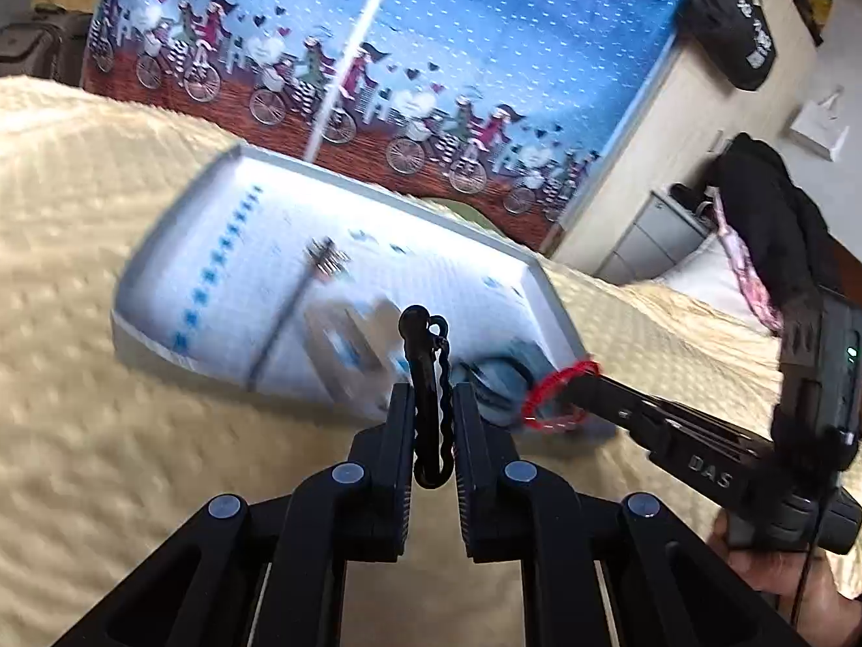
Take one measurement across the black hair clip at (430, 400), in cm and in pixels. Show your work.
True size ≈ 5.8 cm
Endpoints: (421, 306), (439, 488)
Size in the image = √((439 - 421)² + (488 - 306)²) = 183 px
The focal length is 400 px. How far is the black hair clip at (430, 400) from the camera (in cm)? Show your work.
Distance = focal length × true size / size in the image = 400 × 5.8 / 183 = 12.7 cm
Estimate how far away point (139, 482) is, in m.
0.123
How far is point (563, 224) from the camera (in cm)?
127.5
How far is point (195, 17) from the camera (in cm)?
65.8
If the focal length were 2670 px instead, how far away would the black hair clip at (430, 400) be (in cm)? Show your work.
Distance = focal length × true size / size in the image = 2670 × 5.8 / 183 = 84.6 cm
